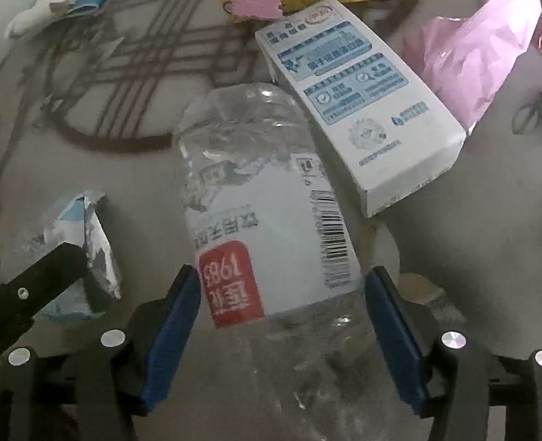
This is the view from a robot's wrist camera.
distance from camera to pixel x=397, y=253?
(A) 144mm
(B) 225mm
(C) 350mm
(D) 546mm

(A)

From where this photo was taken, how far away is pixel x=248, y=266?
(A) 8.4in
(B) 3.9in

(B)

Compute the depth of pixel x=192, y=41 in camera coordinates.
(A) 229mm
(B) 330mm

(A)

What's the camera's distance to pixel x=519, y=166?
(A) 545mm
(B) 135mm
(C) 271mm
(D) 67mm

(B)

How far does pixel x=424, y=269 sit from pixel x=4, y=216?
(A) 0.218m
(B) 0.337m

(B)

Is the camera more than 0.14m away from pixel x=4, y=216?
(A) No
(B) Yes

(B)

